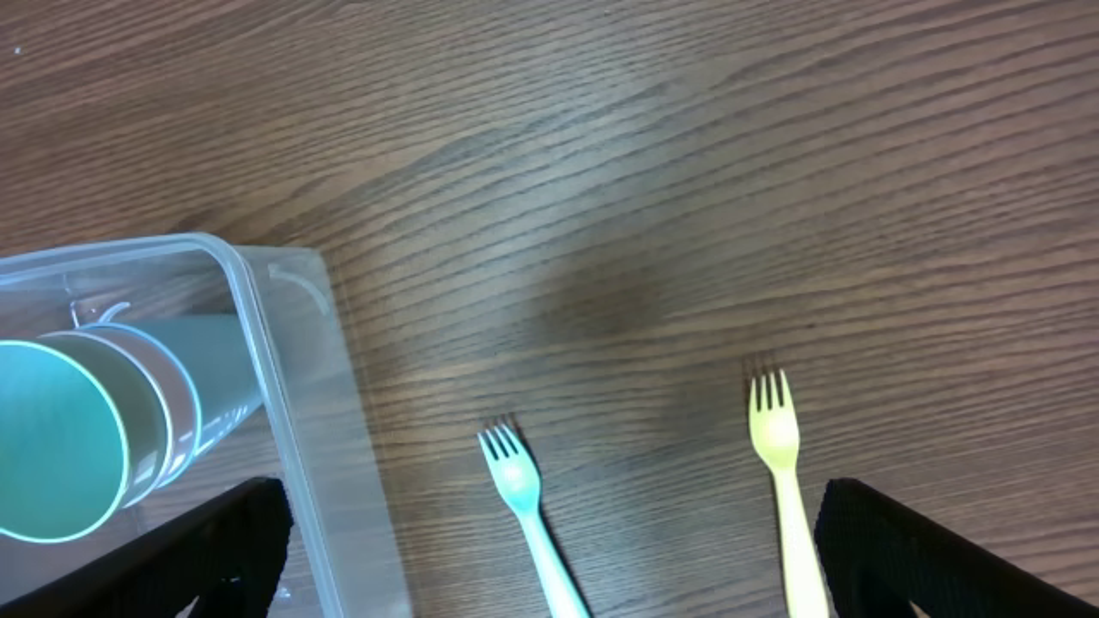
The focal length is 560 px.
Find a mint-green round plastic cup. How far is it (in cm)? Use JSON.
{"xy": [62, 431], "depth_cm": 21.1}
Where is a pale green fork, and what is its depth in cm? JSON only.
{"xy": [773, 419], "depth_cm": 30.2}
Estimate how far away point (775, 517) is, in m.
0.317
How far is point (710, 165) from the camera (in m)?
0.289
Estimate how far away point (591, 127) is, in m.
0.291
